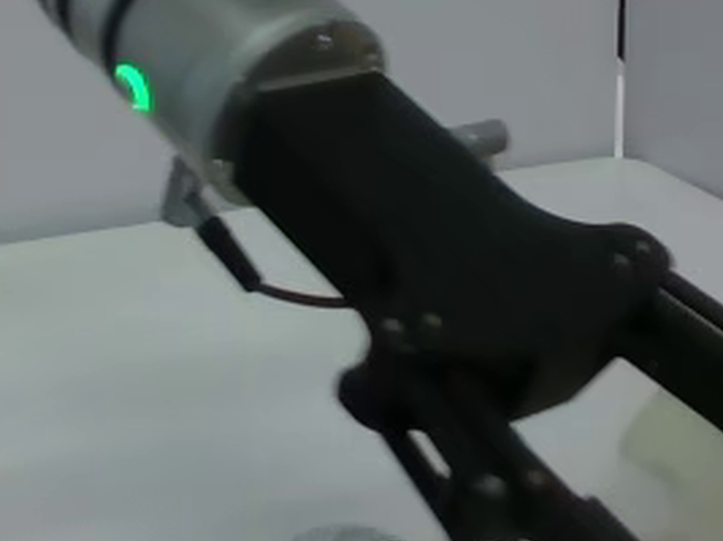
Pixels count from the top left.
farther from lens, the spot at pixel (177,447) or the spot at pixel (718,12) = spot at pixel (718,12)
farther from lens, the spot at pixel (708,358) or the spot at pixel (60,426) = spot at pixel (60,426)
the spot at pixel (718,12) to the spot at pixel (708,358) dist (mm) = 557
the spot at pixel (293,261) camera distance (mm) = 862
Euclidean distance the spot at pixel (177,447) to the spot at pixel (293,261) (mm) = 215
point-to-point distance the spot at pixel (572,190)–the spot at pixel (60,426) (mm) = 382
